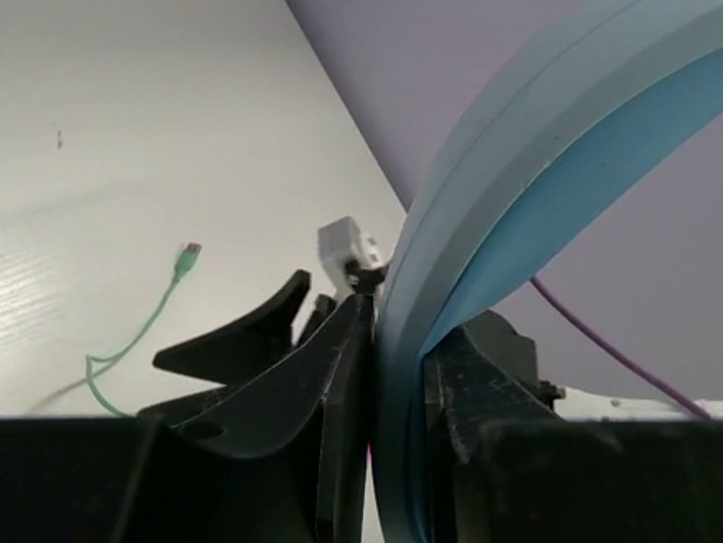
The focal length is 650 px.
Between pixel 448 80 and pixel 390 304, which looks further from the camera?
pixel 448 80

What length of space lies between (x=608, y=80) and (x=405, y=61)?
84.5cm

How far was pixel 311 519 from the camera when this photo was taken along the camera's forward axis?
71mm

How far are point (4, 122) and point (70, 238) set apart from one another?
111 millimetres

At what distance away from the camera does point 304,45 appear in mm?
936

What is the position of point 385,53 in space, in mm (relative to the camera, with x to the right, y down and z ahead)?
(34, -310, 904)

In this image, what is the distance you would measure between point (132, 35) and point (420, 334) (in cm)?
69.7

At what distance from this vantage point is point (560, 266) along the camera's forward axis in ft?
2.80

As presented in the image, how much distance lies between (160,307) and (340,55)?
518 millimetres

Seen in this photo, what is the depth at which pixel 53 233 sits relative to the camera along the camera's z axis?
54.6 cm

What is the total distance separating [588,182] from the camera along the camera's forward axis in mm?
110

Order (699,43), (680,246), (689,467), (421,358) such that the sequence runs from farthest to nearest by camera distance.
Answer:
(680,246)
(421,358)
(699,43)
(689,467)

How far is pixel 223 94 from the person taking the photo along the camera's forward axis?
0.77 meters

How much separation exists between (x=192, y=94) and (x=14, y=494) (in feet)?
2.44

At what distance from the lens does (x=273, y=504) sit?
0.05 m

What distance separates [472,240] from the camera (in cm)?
10.1

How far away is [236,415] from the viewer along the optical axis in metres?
0.08

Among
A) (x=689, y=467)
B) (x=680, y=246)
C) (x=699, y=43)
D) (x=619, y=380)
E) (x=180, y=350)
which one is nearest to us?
(x=689, y=467)

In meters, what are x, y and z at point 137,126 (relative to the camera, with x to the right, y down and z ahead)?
(-0.220, -0.145, 0.654)

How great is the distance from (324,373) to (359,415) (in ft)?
0.06

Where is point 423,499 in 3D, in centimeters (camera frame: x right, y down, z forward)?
(1.2, 4.2, 12.2)

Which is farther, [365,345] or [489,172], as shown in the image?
[365,345]

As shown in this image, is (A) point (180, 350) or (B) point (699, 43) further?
(A) point (180, 350)
